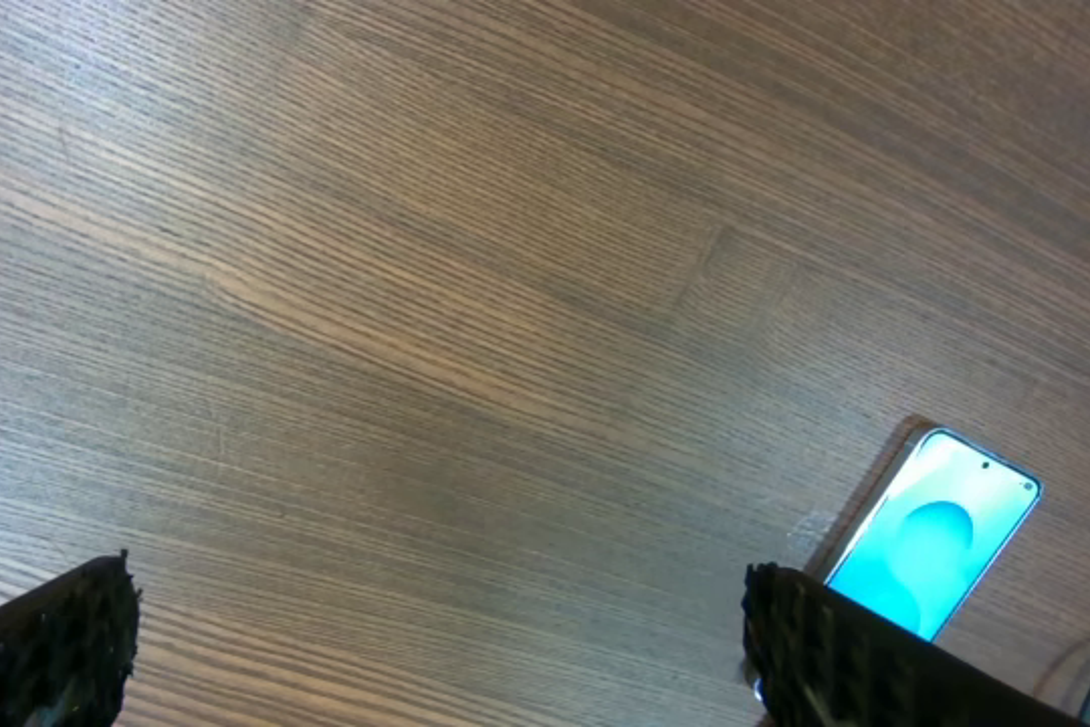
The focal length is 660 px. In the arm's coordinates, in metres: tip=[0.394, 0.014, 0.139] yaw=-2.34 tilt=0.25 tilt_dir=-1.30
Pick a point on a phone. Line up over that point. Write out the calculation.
Phone: at (957, 497)
Going straight down, the gripper lands at: (397, 360)
Error right in the image ≈ 0.242 m
Error up in the image ≈ -0.065 m
Image right, in the arm's axes = (cos(yaw), sin(yaw)) = (cos(-2.34), sin(-2.34)) = (-0.696, -0.718)
Image up, in the arm's axes = (-sin(yaw), cos(yaw)) = (0.718, -0.696)
Move = error right × image right + error up × image up = 0.242 × (-0.696, -0.718) + (-0.065) × (0.718, -0.696) = (-0.215, -0.129) m
New position = tip + move = (0.394, 0.014) + (-0.215, -0.129) = (0.179, -0.115) m
Length of the move = √((-0.215)² + (-0.129)²) = 0.251 m
Lined up already (within 0.02 m)? 0.251 ≥ 0.02, so no
